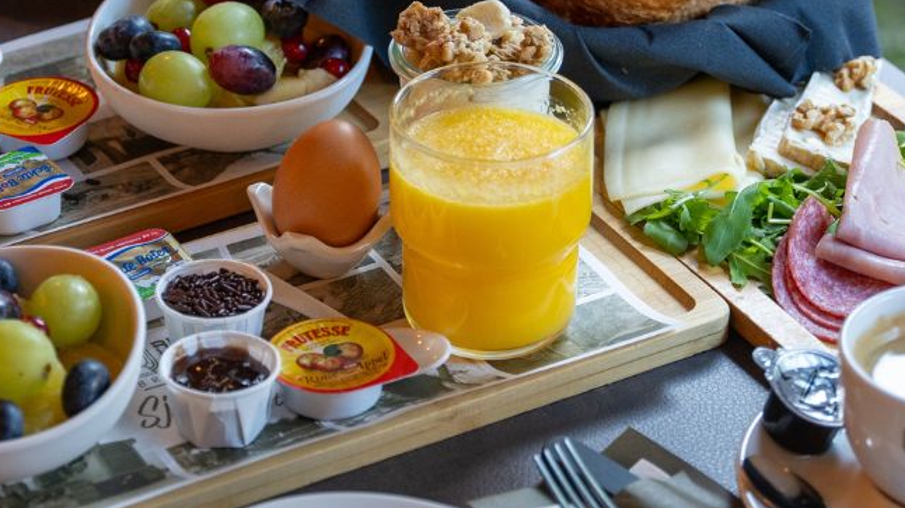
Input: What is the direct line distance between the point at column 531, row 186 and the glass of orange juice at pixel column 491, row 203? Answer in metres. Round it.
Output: about 0.02 m
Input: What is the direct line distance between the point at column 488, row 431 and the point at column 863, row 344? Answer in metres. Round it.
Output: about 0.15 m
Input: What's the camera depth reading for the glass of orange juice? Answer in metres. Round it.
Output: about 1.01 m
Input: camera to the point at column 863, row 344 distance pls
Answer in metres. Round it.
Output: about 0.95 m
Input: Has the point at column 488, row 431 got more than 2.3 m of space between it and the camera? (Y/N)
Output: N
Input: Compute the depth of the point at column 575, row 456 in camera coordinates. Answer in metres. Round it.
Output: about 0.98 m
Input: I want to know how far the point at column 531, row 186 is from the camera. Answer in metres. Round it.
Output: about 1.02 m
